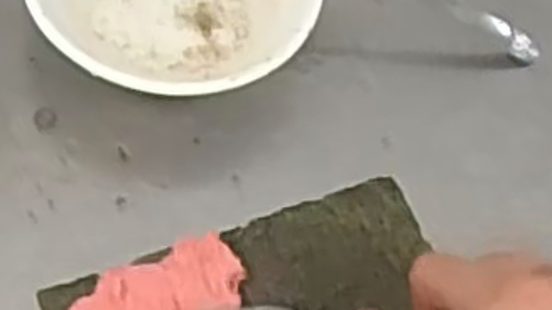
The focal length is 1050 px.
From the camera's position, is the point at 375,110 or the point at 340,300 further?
the point at 375,110

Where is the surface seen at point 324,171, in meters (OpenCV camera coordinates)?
(0.023, 0.008, 0.514)

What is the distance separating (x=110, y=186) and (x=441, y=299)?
18.1 centimetres

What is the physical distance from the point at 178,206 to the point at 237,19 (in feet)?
0.34

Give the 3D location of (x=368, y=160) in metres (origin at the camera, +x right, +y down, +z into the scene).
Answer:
(0.045, 0.003, 0.521)

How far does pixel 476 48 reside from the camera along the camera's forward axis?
22.08 inches

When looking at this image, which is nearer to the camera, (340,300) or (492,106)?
(340,300)

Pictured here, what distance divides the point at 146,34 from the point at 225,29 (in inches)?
1.61

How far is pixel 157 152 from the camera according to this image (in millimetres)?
504

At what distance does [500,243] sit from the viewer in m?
0.52

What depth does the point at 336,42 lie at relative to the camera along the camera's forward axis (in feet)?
1.82

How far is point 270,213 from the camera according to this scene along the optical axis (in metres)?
0.50

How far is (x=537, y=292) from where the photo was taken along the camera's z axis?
1.146 feet

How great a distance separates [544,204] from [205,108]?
0.17m

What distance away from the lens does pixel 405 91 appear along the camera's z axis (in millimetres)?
543

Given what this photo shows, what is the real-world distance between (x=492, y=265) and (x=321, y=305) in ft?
0.38

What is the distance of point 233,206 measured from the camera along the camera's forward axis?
0.50 meters

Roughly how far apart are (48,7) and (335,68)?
0.15m

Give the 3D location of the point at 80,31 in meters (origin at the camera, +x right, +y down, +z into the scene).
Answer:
(-0.096, -0.061, 0.505)

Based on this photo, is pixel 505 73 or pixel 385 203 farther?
pixel 505 73

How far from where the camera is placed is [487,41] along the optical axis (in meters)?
0.56
